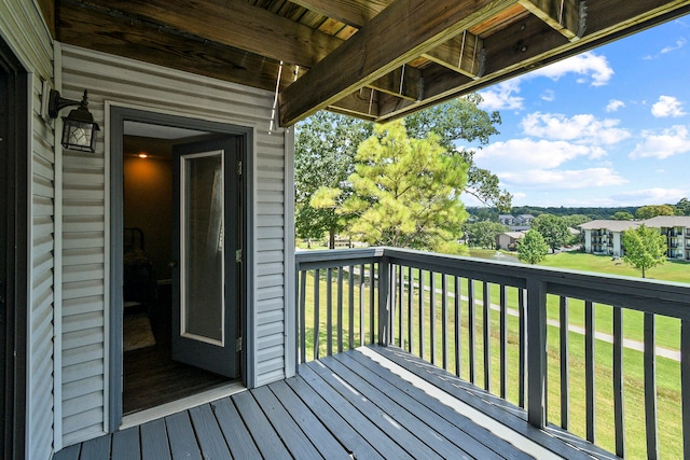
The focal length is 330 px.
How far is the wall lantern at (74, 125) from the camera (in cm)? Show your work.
Edge pixels: (57, 90), (77, 151)
Actual size ~ 36.1 cm
Size in pixels = sqrt((77 - 57)**2 + (151 - 90)**2) = 64 px
Distance = focal length * actual size / size in pixels = 330 * 36.1 / 64 = 186.1 cm
